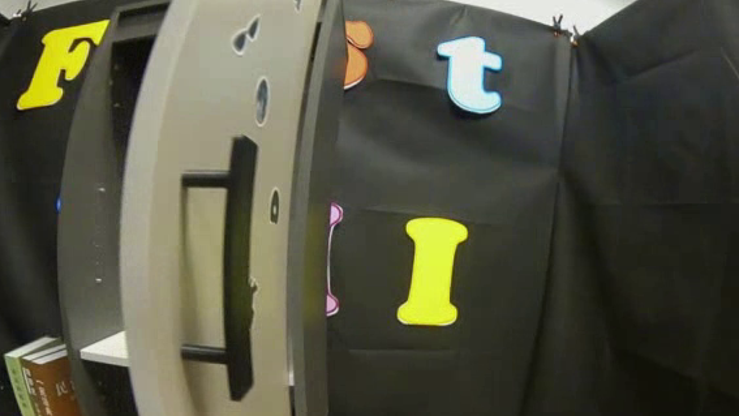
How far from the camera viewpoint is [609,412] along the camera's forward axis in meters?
0.680

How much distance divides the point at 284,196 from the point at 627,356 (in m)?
0.743

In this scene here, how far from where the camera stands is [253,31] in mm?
261

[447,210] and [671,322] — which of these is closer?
[671,322]

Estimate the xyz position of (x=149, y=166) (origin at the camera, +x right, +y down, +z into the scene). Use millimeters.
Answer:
(-89, -22, 153)

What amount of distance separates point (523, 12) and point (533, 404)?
51.10 inches

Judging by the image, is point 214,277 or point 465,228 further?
point 465,228

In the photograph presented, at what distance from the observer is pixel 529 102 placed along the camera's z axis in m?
1.040

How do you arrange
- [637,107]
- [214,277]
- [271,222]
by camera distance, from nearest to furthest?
1. [214,277]
2. [271,222]
3. [637,107]

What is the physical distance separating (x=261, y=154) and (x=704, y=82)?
794 mm

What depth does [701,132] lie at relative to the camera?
590 mm

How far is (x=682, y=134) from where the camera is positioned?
641 millimetres

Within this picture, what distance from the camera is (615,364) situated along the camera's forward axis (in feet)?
2.318

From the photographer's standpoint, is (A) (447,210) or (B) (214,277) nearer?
(B) (214,277)

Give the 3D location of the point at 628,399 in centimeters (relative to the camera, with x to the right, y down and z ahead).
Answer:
(51.9, 42.8, 64.0)

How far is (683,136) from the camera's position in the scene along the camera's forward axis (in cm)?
63.7

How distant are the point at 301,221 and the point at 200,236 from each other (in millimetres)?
254

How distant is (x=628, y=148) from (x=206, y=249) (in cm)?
88.9

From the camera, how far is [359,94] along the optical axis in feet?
3.249

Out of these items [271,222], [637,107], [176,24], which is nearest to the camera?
[176,24]

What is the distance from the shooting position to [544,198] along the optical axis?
3.298 feet

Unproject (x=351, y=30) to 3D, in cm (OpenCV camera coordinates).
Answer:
(-6.2, -52.9, 101.3)

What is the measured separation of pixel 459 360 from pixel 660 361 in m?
0.484
